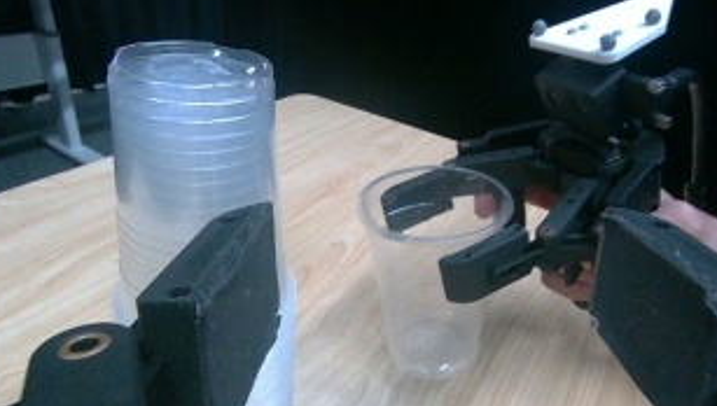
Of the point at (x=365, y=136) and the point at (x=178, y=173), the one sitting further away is the point at (x=365, y=136).
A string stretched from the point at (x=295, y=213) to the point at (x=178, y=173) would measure 11.2 inches.
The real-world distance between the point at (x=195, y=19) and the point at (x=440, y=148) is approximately 88.4 inches.
